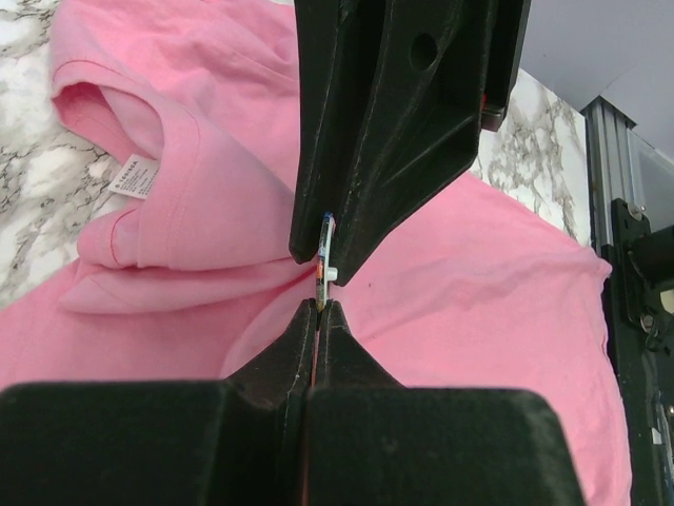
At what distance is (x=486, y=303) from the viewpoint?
0.390 m

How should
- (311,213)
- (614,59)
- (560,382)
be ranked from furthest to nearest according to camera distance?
(614,59)
(560,382)
(311,213)

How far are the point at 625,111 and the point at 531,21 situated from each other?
24.6 cm

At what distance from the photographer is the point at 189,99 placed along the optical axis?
1.075ft

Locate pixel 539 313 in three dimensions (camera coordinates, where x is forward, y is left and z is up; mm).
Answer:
(419, -204, -57)

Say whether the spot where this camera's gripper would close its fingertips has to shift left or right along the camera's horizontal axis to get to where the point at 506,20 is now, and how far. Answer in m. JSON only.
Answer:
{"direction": "right", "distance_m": 0.062}

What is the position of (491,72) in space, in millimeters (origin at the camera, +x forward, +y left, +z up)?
(154, -57, 70)

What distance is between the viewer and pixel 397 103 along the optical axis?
0.405ft

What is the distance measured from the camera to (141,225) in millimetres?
210

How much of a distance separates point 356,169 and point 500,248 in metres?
0.336

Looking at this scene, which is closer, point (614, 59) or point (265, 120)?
point (265, 120)

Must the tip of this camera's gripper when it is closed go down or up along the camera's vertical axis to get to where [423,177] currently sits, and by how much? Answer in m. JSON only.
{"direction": "up", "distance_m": 0.051}

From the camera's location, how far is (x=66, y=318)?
235 millimetres

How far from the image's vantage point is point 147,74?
0.320m

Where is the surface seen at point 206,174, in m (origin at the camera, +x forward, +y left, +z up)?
(0.220, 0.071, 0.045)

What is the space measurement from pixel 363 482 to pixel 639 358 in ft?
1.870

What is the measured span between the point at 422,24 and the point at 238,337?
0.218 metres

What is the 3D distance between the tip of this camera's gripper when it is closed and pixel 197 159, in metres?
0.123

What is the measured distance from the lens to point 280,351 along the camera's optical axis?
96 millimetres

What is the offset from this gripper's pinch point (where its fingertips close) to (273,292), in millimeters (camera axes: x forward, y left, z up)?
(137, 40, -5)

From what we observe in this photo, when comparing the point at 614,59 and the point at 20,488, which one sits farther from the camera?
the point at 614,59

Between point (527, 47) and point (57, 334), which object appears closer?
point (57, 334)

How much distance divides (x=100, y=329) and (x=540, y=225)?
449 mm

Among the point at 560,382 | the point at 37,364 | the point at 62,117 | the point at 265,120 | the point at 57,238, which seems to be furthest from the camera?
the point at 560,382

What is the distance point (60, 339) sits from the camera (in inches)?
9.05

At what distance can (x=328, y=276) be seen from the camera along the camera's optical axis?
0.143 metres

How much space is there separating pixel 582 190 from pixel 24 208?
61.5 centimetres
